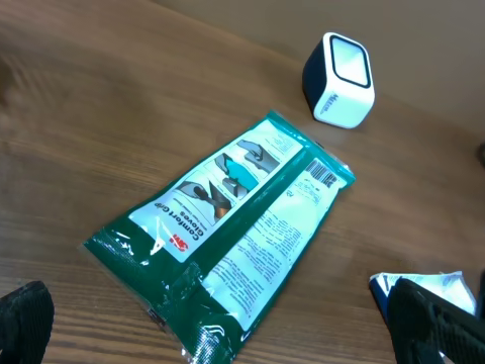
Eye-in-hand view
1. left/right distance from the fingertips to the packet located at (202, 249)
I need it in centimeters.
left by 1.5 centimeters
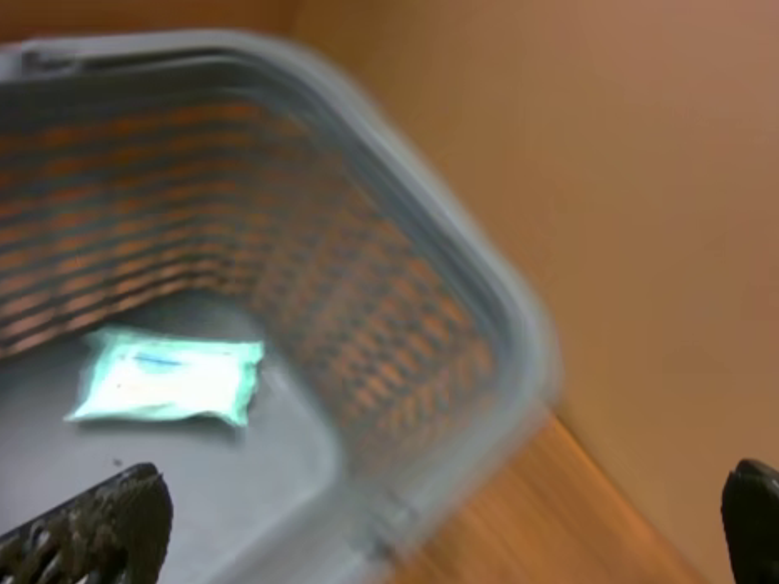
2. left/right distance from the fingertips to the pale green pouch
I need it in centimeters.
left by 23.2 centimeters
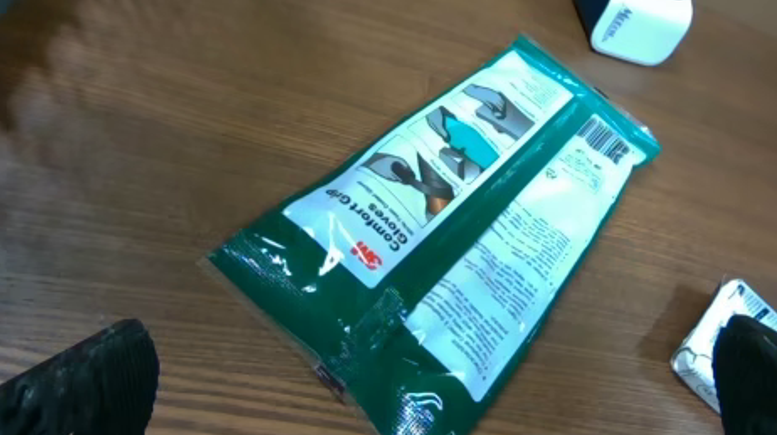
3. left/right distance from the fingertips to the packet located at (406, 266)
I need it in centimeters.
left by 1.5 centimeters
